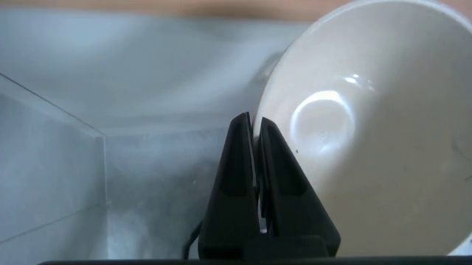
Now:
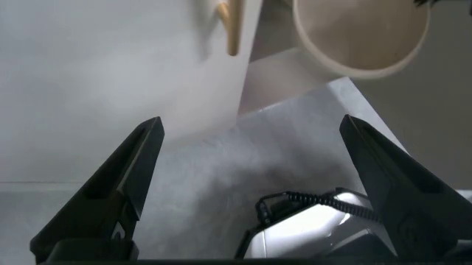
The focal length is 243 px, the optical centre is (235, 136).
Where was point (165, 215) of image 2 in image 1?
[150, 179]
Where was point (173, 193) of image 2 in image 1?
[162, 163]
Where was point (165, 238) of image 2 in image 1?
[144, 198]
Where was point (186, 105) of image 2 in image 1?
[217, 107]
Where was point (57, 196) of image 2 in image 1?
[79, 138]
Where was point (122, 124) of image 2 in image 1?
[173, 107]
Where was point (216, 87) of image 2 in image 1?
[242, 103]
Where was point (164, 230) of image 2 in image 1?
[145, 190]
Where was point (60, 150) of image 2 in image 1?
[123, 110]
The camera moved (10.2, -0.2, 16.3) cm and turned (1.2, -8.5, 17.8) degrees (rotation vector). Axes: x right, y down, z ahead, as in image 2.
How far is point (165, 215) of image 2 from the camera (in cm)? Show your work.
Match in image 1: (150, 179)
Lens distortion: small
Without the rotation = (150, 179) rotated by (-1.2, 8.5, -17.8) degrees = (205, 200)
Parallax in x = 205 - 165 = 40 px
Pixels from centre = 205 - 235 = -30 px
Depth = (focal length * move right - pixels from centre * move ahead) / parallax = (243 * 10.2 - (-30) * 16.3) / 40 = (2478.6 - (-489)) / 40 = 2967.6 / 40 = 74.2 cm
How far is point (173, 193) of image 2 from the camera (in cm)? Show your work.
Match in image 1: (162, 163)
Lens distortion: small
Without the rotation = (162, 163) rotated by (-1.2, 8.5, -17.8) degrees = (211, 182)
Parallax in x = 211 - 173 = 38 px
Pixels from centre = 211 - 235 = -24 px
Depth = (focal length * move right - pixels from centre * move ahead) / parallax = (243 * 10.2 - (-24) * 16.3) / 38 = (2478.6 - (-391.2)) / 38 = 2869.8 / 38 = 75.5 cm
